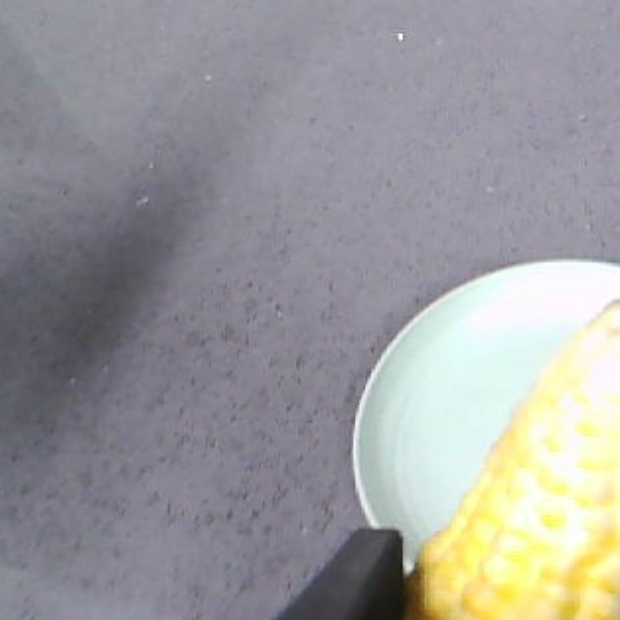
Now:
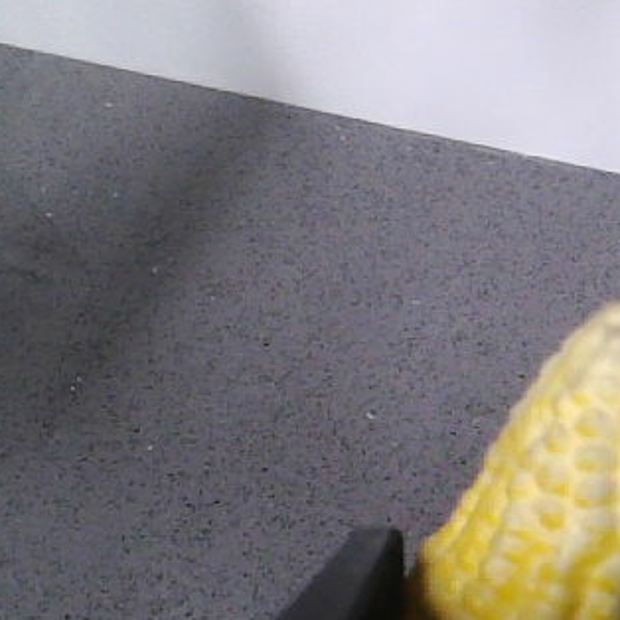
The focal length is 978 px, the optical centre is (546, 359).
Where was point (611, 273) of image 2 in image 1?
[596, 52]
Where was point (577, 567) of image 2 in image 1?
moved
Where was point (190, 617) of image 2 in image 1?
[278, 310]
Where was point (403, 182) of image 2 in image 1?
[413, 2]
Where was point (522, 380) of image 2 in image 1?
[530, 132]
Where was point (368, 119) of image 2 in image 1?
out of view
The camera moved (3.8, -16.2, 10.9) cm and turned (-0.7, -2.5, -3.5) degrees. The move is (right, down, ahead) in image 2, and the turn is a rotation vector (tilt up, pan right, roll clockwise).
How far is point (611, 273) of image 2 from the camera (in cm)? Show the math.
Same point in image 1: (596, 52)
Lens distortion: small
Corrected for the turn = (596, 52) rotated by (0.7, 2.5, 3.5) degrees = (658, 43)
Shift in y = 43 - 273 = -230 px
Pixels from centre = 43 - 359 = -316 px
Depth = (focal length * move down - pixels from centre * move ahead) / shift = (978 * (-16.2) - (-316) * 10.9) / (-230) = (-15843.6 - (-3444.4)) / (-230) = -12399.2 / (-230) = 53.9 cm
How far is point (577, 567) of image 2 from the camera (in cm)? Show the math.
Same point in image 1: it moved, so can't triangulate
Estimated depth: about 10.0 cm
